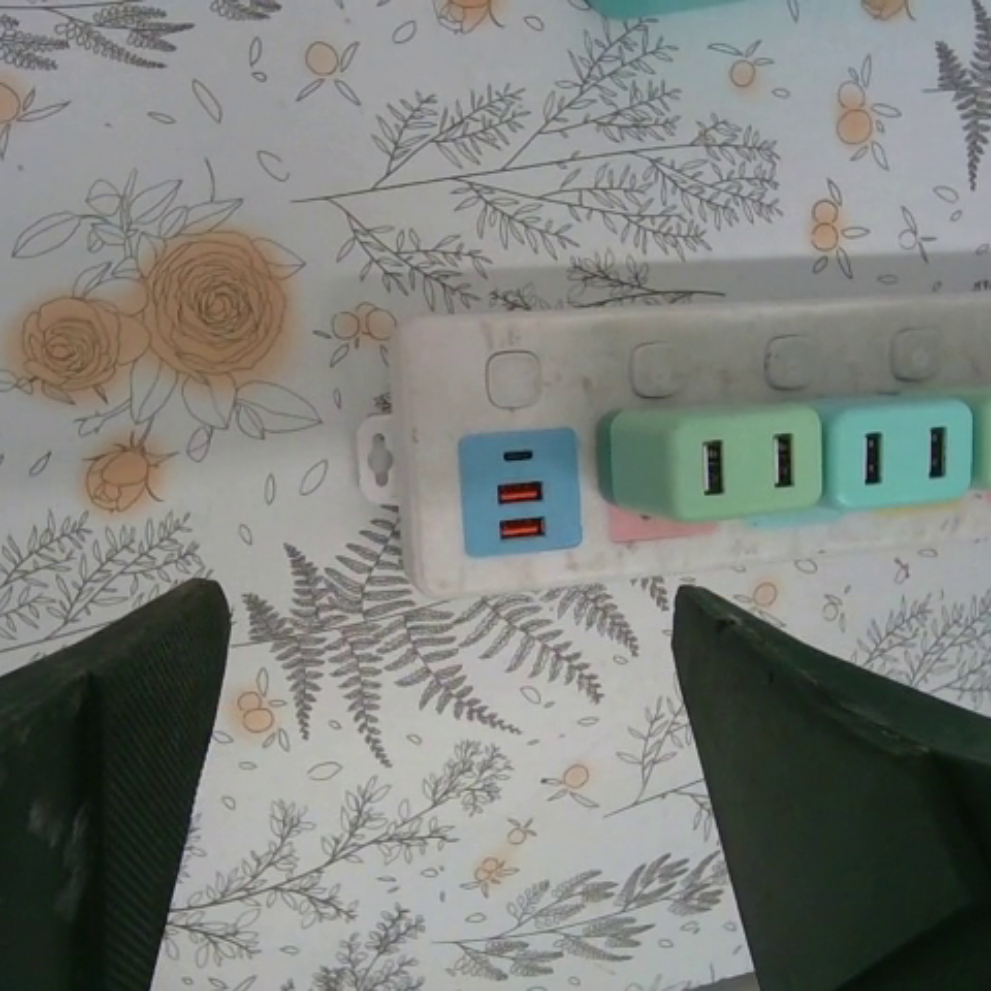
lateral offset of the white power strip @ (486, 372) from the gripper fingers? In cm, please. right: 1.0
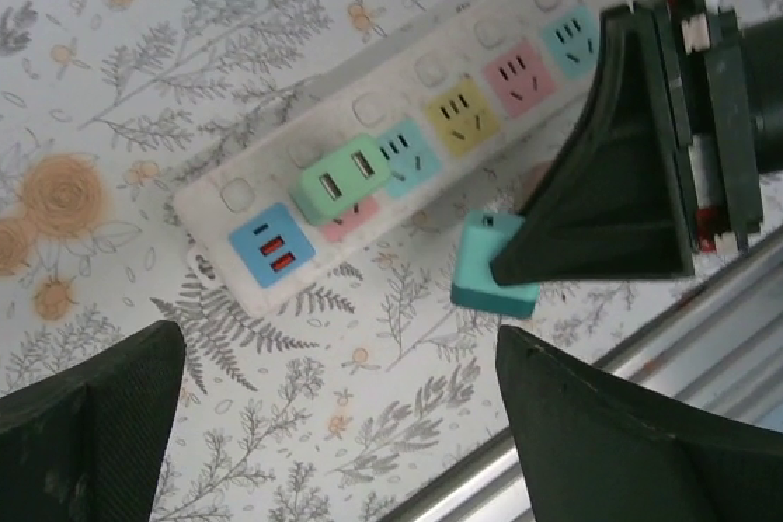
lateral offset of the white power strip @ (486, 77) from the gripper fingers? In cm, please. right: 8.2
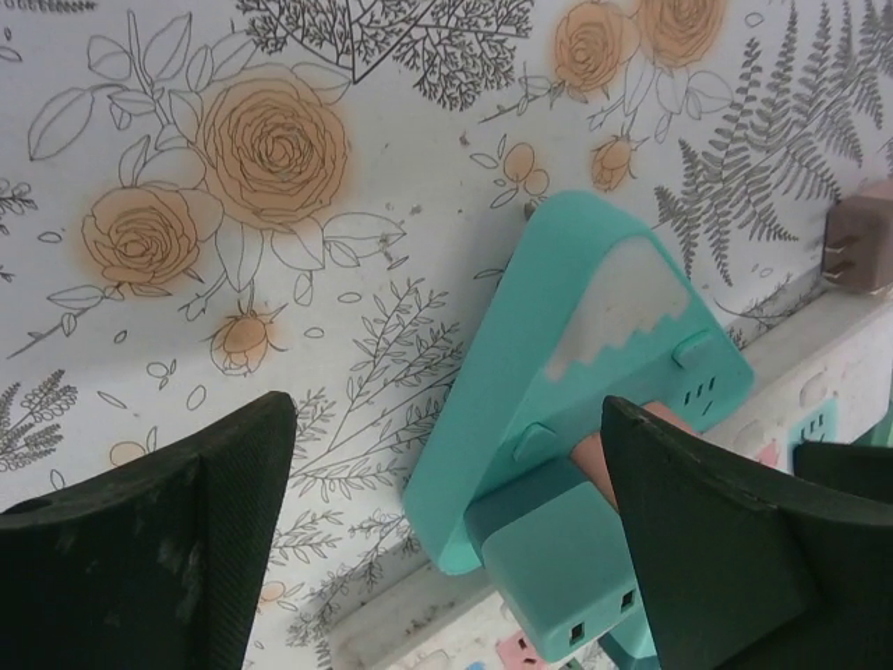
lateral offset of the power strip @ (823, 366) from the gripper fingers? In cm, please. right: 17.4
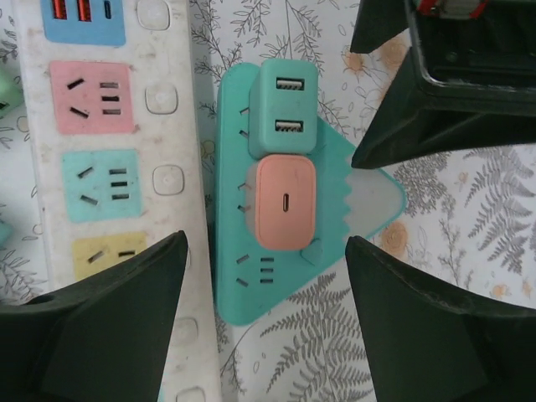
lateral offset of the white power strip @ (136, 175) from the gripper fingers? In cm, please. left: 6.6
